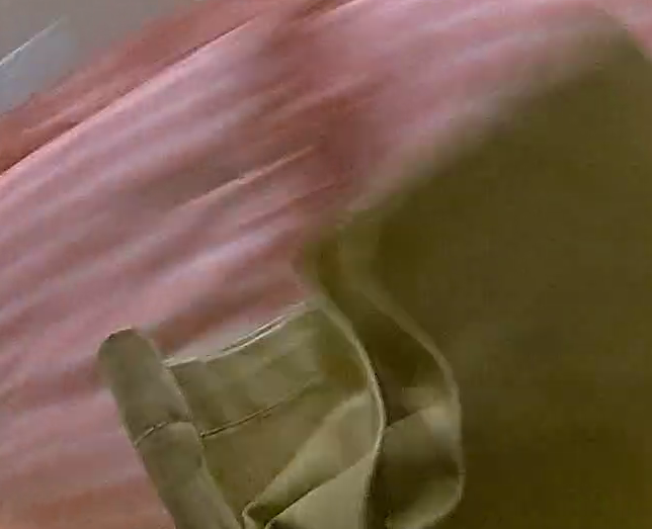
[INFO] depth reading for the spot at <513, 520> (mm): 123
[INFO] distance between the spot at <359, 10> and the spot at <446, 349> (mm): 449
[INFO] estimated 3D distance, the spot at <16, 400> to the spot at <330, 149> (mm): 395
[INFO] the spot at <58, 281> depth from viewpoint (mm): 565
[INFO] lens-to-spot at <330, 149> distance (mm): 523
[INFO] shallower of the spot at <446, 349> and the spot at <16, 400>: spot at <446, 349>
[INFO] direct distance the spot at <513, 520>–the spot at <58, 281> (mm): 535
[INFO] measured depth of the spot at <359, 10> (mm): 507
